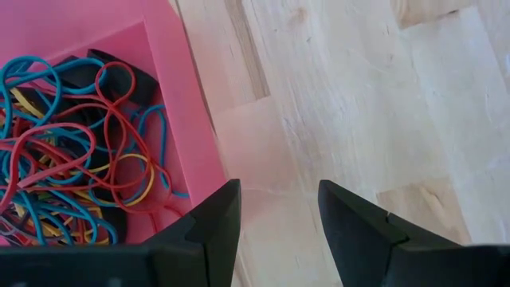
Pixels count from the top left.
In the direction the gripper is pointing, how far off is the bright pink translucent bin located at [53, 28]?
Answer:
~116 millimetres.
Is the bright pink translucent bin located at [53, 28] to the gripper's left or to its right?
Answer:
Left.
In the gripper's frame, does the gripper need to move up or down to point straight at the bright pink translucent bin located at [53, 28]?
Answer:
Up.
